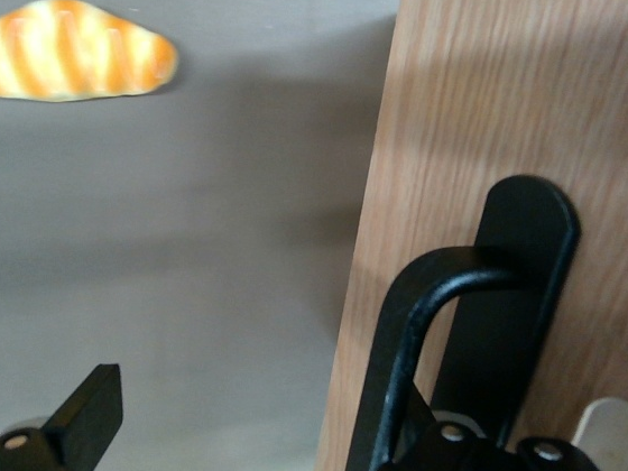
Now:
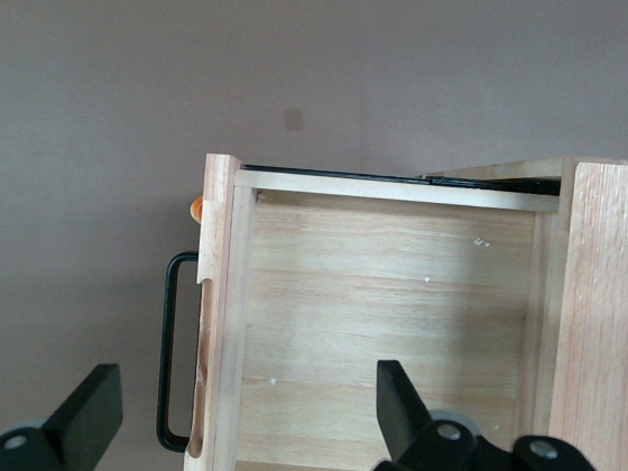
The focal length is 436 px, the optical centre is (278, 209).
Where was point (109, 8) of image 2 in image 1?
out of view
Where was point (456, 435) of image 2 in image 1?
on the gripper
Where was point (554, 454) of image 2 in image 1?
on the gripper
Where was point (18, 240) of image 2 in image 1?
out of view
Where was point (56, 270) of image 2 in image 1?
out of view
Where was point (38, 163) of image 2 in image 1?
out of view
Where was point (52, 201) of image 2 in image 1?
out of view
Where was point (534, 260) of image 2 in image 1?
out of view
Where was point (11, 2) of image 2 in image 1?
out of view
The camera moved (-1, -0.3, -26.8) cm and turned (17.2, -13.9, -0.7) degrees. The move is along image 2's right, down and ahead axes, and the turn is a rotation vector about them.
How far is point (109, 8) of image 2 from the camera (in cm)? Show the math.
Match in image 1: out of view, so can't triangulate
Depth ≈ 60.1 cm
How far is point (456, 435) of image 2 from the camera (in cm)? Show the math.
Match in image 1: it moves with the camera, so can't triangulate
Depth ≈ 10.1 cm
